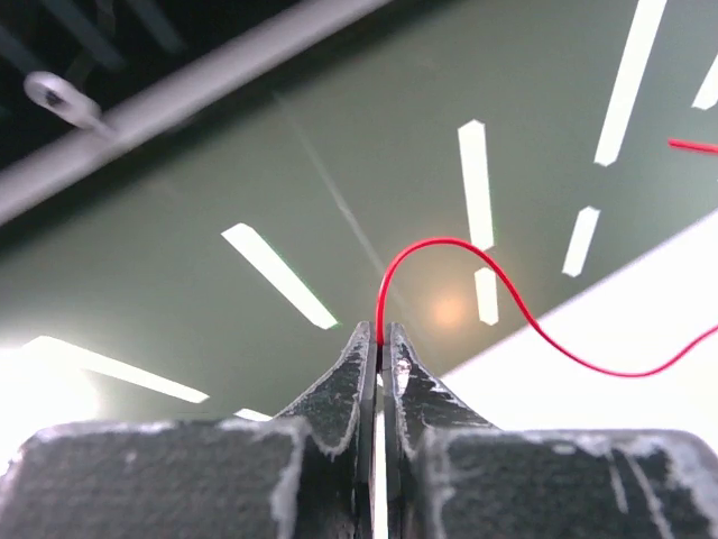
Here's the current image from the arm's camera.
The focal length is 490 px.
- Give the range difference of the surface at <453, 417> relative to the surface at <81, 453>.
- Around 46mm.
- How far are the surface at <603, 180> and the surface at <408, 491> from each other?
- Around 674mm.
- Which object, the surface at <408, 491> or the surface at <313, 218>, has more distance to the camera?
- The surface at <313, 218>.
- How far is the surface at <603, 180> from me, looking through this camera?
- Around 623mm.
- Give me the range from the camera to the surface at <399, 140>.
- Around 603mm.
